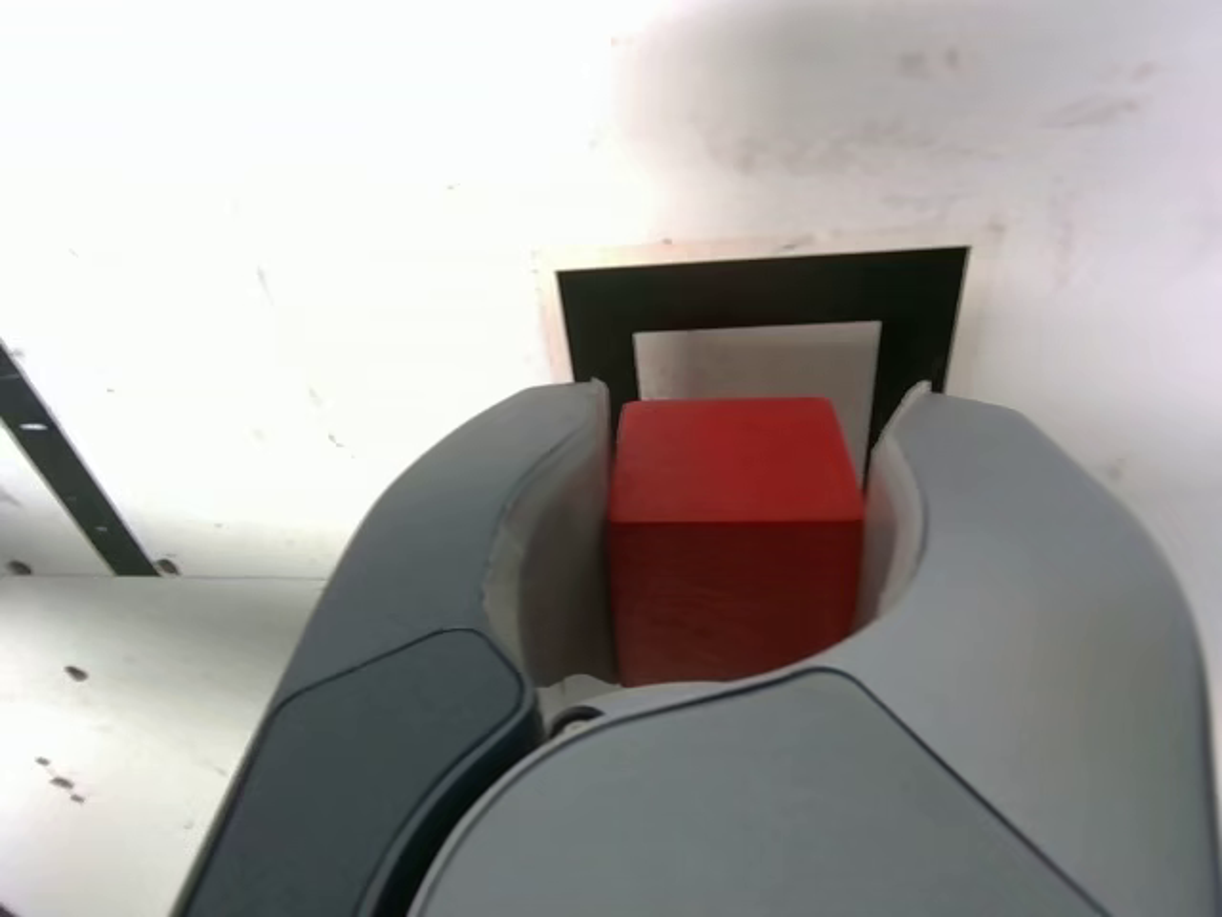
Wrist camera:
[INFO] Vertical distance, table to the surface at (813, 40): 0.0 centimetres
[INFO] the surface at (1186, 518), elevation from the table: 0.0 centimetres
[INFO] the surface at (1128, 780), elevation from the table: 14.0 centimetres
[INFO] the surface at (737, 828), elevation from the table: 14.6 centimetres
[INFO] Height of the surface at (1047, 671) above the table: 13.1 centimetres
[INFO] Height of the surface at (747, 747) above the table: 13.9 centimetres
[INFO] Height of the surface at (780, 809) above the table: 14.4 centimetres
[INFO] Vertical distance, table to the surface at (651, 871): 14.9 centimetres
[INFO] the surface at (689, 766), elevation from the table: 14.1 centimetres
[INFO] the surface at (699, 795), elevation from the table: 14.3 centimetres
